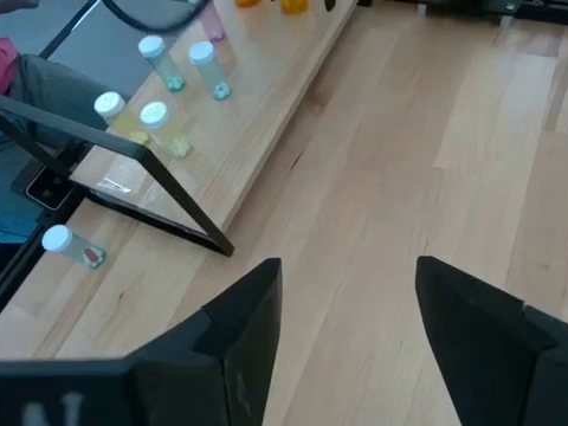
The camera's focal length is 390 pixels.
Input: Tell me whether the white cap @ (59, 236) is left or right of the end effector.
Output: Looks like left.
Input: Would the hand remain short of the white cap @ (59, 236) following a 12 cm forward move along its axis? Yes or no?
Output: Yes.
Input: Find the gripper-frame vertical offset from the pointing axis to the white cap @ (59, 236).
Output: Move the gripper 9.5 cm down.
